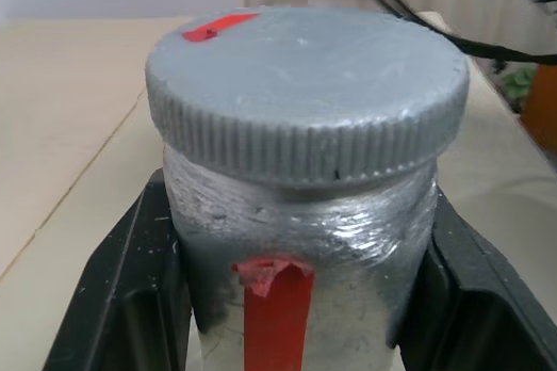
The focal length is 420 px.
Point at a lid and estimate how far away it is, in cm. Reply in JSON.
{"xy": [323, 106], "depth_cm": 5.2}
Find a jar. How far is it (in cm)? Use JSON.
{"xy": [332, 79], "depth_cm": 5.7}
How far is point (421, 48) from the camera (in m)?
0.063
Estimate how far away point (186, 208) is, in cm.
6.2
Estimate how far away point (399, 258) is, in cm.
6.0
